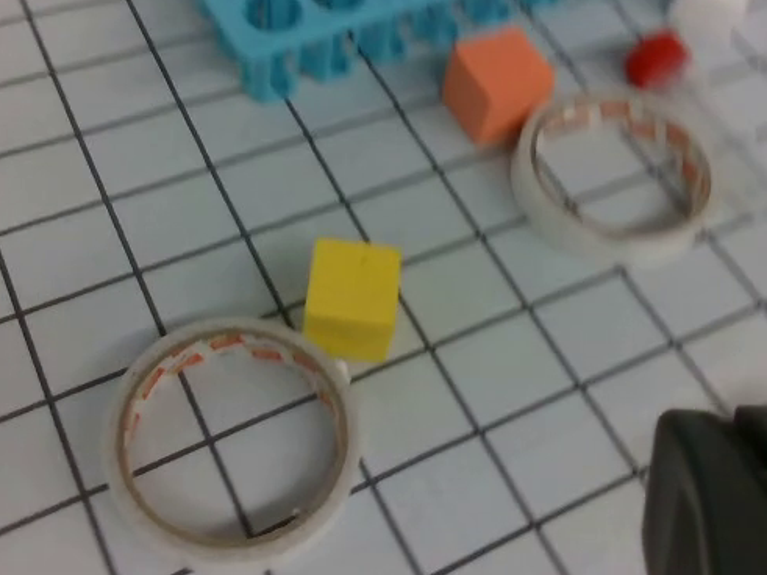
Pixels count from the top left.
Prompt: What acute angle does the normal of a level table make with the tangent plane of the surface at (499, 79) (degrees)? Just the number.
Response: 87

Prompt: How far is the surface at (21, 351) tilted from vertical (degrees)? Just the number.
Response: 90

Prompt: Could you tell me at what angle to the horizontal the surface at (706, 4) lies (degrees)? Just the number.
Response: 84

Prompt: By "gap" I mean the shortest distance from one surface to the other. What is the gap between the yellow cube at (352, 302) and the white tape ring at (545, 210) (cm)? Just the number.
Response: 8.6

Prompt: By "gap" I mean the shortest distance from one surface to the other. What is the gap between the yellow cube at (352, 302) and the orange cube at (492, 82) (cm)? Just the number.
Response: 9.6

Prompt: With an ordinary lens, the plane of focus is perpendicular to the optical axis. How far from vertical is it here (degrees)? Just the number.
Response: 58

